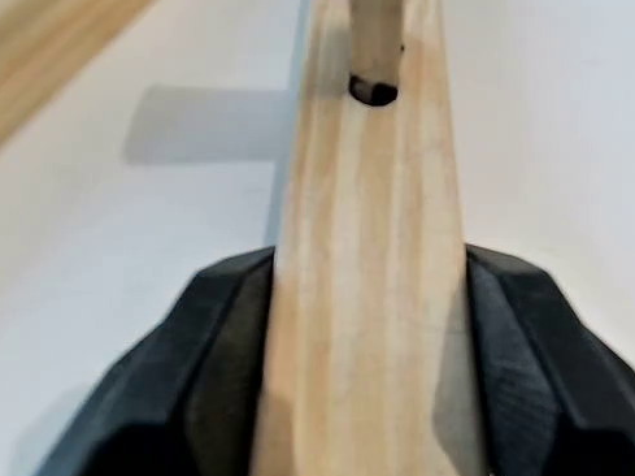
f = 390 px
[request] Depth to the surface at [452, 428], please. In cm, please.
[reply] 6.8
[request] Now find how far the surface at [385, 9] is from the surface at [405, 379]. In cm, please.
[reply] 7.8
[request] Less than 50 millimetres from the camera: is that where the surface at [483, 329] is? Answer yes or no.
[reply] no
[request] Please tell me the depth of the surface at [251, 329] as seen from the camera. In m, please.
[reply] 0.075
